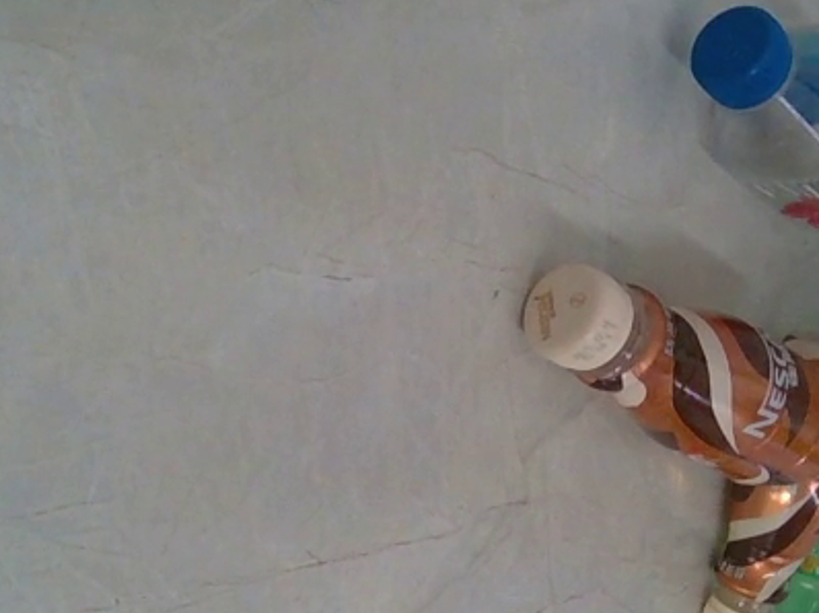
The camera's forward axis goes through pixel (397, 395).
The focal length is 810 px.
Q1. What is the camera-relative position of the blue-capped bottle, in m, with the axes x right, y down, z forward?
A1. (0.152, -0.098, 0.295)

